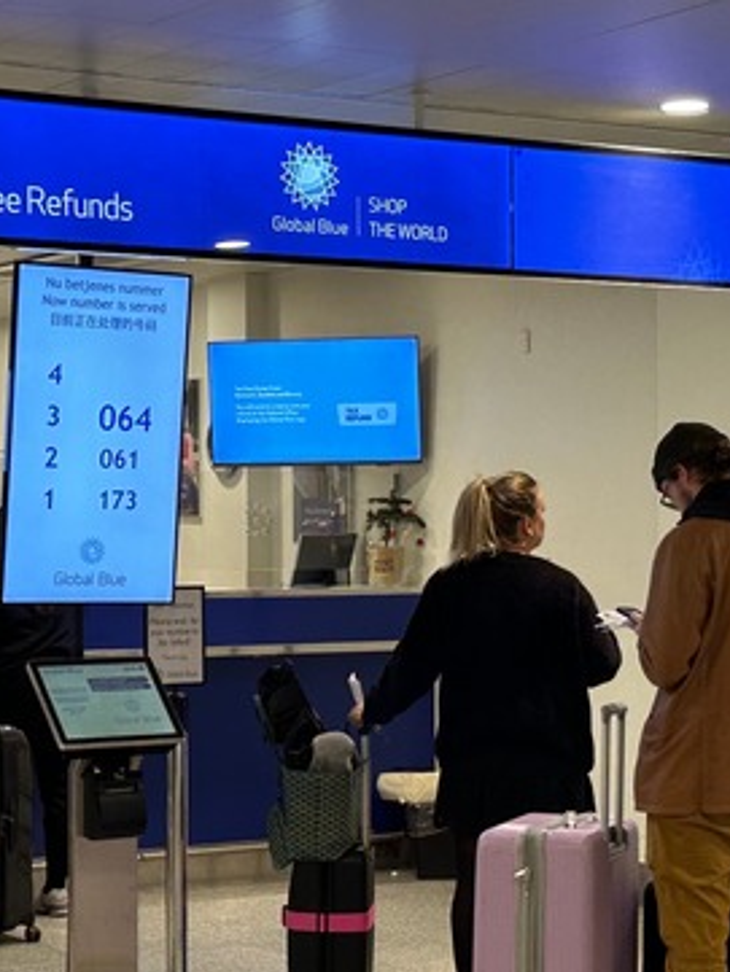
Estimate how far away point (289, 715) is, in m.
6.734
